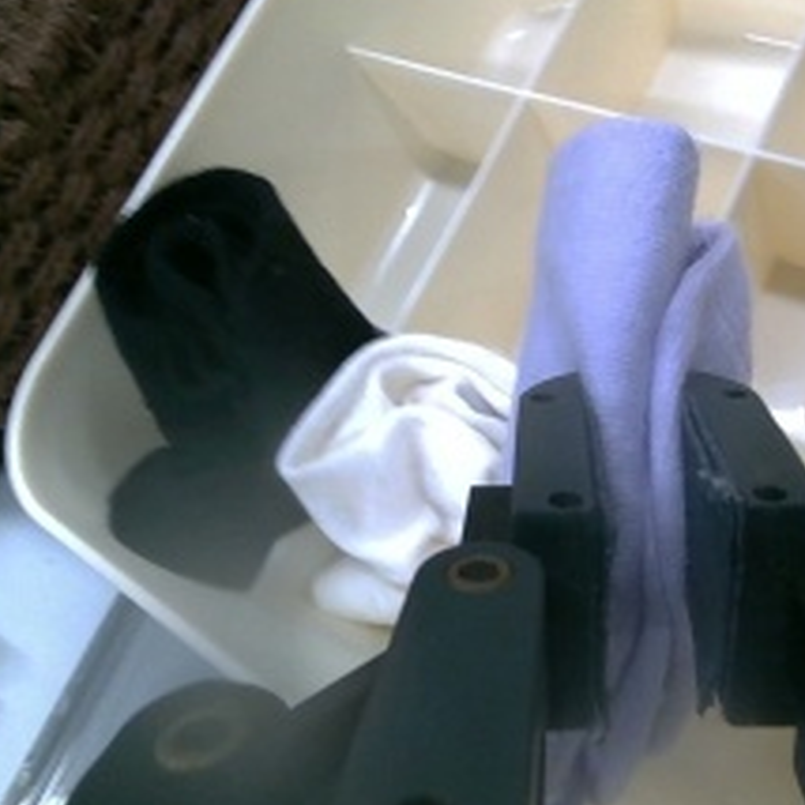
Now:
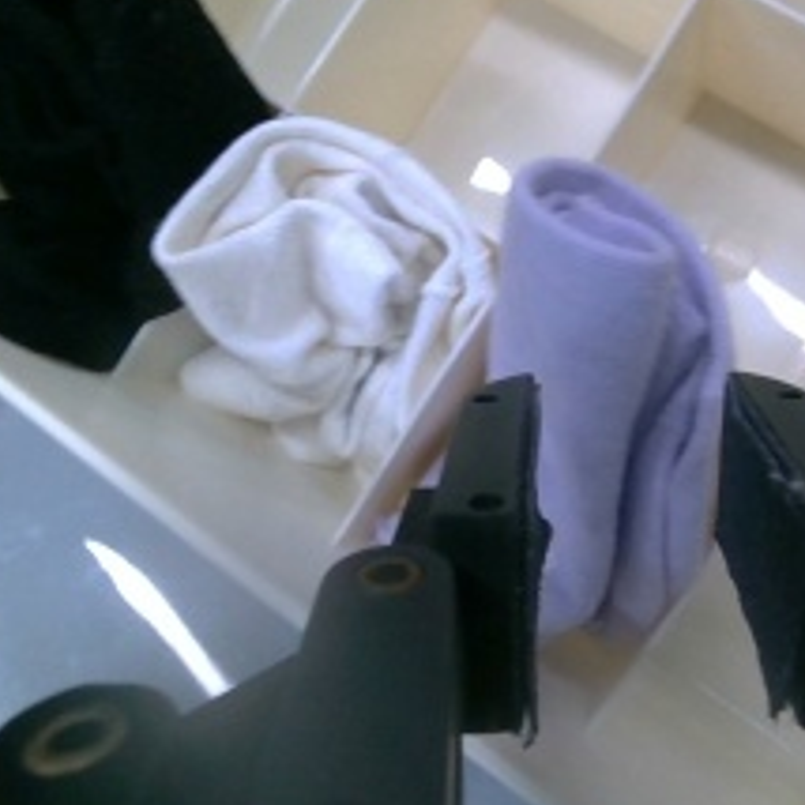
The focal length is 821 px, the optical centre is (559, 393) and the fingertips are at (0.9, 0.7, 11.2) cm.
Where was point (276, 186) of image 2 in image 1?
[384, 398]
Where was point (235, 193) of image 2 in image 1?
[348, 409]
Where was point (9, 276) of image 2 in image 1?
[164, 507]
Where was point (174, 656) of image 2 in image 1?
out of view
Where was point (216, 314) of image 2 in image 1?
[335, 520]
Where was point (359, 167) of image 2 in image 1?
[456, 372]
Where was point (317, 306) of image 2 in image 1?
[428, 505]
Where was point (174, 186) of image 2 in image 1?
[294, 408]
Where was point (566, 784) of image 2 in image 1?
out of view
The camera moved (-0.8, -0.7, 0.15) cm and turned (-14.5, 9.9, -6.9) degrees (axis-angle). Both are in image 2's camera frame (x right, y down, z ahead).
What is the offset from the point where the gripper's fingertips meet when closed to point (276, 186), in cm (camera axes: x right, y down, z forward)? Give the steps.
In image 1: (384, 398)
Lens distortion: small
With the camera's turn undone = (384, 398) rotated by (14.5, -9.9, 6.9) degrees = (233, 148)
Disparity in x = 233 - 276 = -43 px
Pixels from centre = 233 - 559 = -326 px
Depth = (focal length · move right - pixels from centre · move ahead) / disparity = (821 · (-0.8) - (-326) · 0.15) / (-43) = (-656.8 - (-48.9)) / (-43) = -607.9 / (-43) = 14.1 cm
Right of the camera = (x - centre x) · depth / focal length = (276 - 559) · 14.1 / 821 = -4.9 cm
Down from the camera = (y - centre y) · depth / focal length = (186 - 393) · 14.1 / 821 = -3.6 cm
Offset = (right, down, depth) - fingertips = (-4.9, -3.6, 14.1) - (0.9, 0.7, 11.2) = (-5.8, -4.3, 2.9) cm
If I closed now, would that point be between the fingertips? no
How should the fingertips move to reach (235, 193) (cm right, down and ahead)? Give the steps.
In image 1: (348, 409)
Lens distortion: small
With the camera's turn undone = (348, 409) rotated by (14.5, -9.9, 6.9) degrees = (191, 154)
Disparity in x = 191 - 235 = -44 px
Pixels from centre = 191 - 559 = -368 px
Depth = (focal length · move right - pixels from centre · move ahead) / disparity = (821 · (-0.8) - (-368) · 0.15) / (-44) = (-656.8 - (-55.2)) / (-44) = -601.6 / (-44) = 13.7 cm
Right of the camera = (x - centre x) · depth / focal length = (235 - 559) · 13.7 / 821 = -5.4 cm
Down from the camera = (y - centre y) · depth / focal length = (193 - 393) · 13.7 / 821 = -3.3 cm
Offset = (right, down, depth) - fingertips = (-5.4, -3.3, 13.7) - (0.9, 0.7, 11.2) = (-6.3, -4.0, 2.5) cm
If I closed now, would that point be between the fingertips? no
